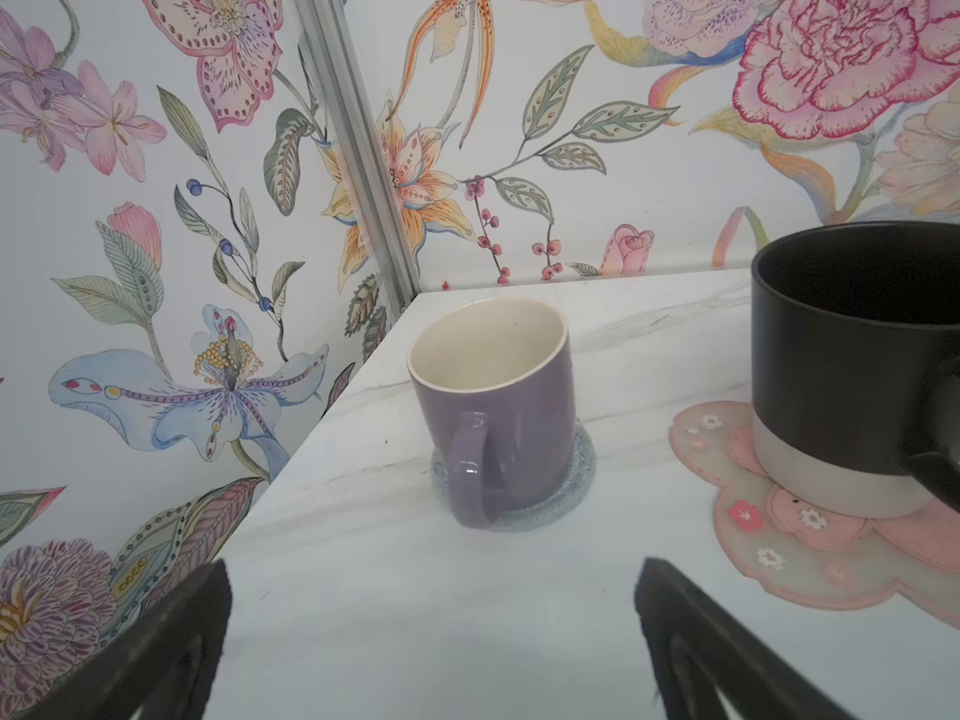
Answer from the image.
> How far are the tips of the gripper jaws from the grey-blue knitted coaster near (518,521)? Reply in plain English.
The grey-blue knitted coaster near (518,521) is located 15.7 cm from the end effector's fingertips.
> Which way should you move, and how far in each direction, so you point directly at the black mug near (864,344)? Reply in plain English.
The planar move that aligns the end effector with the black mug near (864,344) is 15.1 cm right and 2.1 cm up.
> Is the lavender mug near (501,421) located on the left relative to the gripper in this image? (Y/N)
N
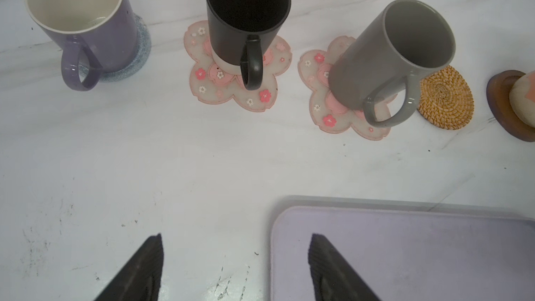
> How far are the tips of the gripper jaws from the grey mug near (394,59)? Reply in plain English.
The grey mug near (394,59) is located 22.9 cm from the end effector's fingertips.
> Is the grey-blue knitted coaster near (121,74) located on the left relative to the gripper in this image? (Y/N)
Y
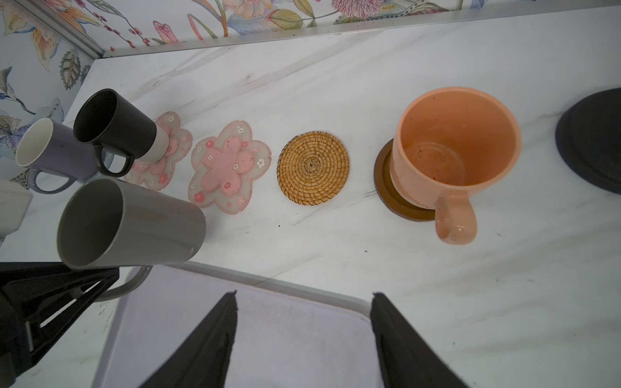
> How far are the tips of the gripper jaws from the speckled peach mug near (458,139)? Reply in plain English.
The speckled peach mug near (458,139) is located 24.1 cm from the end effector's fingertips.
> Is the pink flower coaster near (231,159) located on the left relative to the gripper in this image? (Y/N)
Y
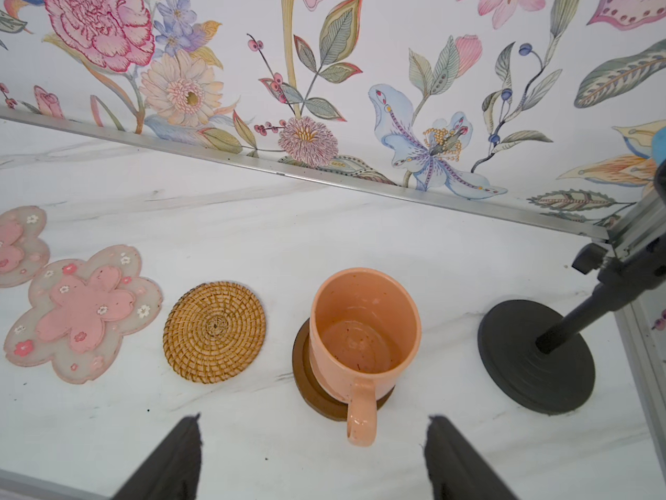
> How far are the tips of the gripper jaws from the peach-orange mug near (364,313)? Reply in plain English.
The peach-orange mug near (364,313) is located 26.4 cm from the end effector's fingertips.
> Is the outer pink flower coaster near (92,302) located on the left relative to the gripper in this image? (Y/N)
Y
